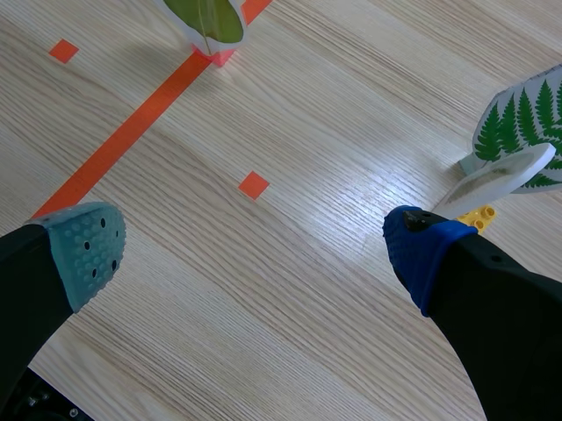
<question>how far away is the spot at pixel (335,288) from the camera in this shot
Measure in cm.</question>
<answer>28.1cm</answer>
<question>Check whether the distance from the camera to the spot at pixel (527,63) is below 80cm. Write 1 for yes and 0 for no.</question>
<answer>1</answer>
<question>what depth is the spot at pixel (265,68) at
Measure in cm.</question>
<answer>33.1cm</answer>
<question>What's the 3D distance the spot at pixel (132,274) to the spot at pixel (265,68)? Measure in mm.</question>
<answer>221mm</answer>
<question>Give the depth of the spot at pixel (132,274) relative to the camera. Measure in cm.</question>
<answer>26.9cm</answer>
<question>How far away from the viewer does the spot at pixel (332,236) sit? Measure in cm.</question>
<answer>29.3cm</answer>
